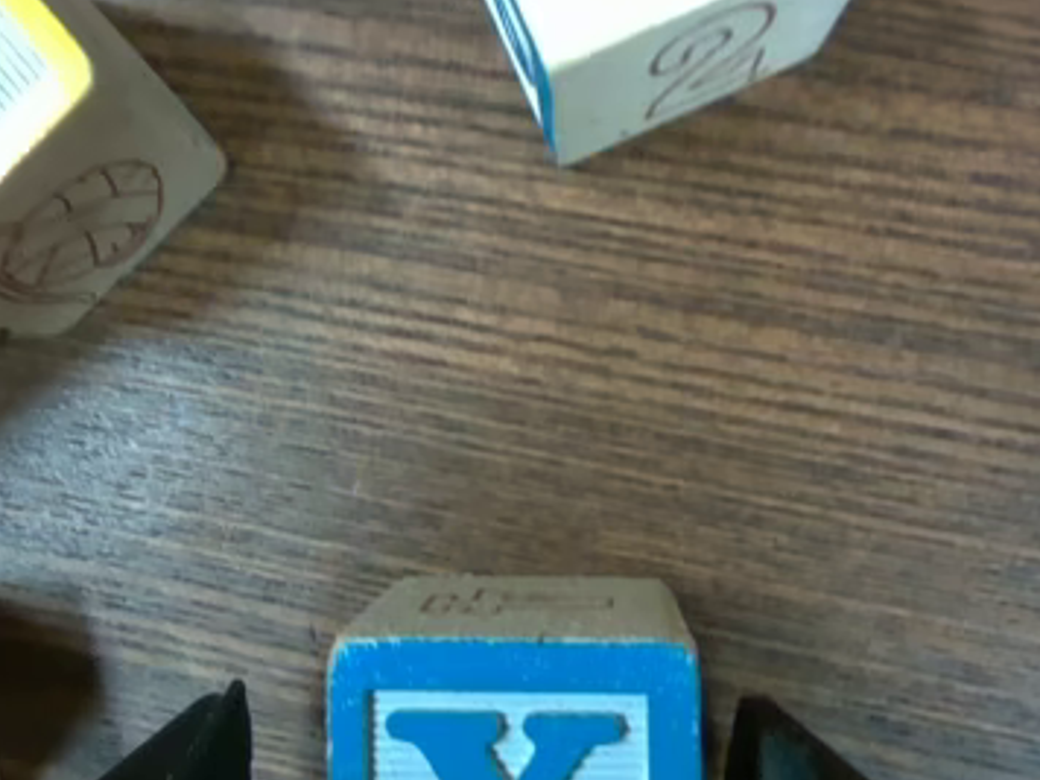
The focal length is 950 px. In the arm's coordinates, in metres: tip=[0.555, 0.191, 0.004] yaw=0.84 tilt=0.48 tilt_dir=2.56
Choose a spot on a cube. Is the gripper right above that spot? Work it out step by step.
Cube: pixel (512, 679)
Spot straight below the gripper: (485, 742)
Error right in the picture ≈ 0.004 m
Error up in the picture ≈ 0.013 m
Picture right, in the arm's axes = (cos(yaw), sin(yaw)) = (cos(0.84), sin(0.84)) = (0.667, 0.745)
Picture up, in the arm's axes = (-sin(yaw), cos(yaw)) = (-0.745, 0.667)
Move = error right × picture right + error up × picture up = 0.004 × (0.667, 0.745) + 0.013 × (-0.745, 0.667) = (-0.007, 0.012) m
New position = tip + move = (0.555, 0.191) + (-0.007, 0.012) = (0.548, 0.203) m
Distance to move = √((-0.007)² + 0.012²) = 0.014 m
Lined up (within 0.02 m)? 0.014 < 0.02, so yes
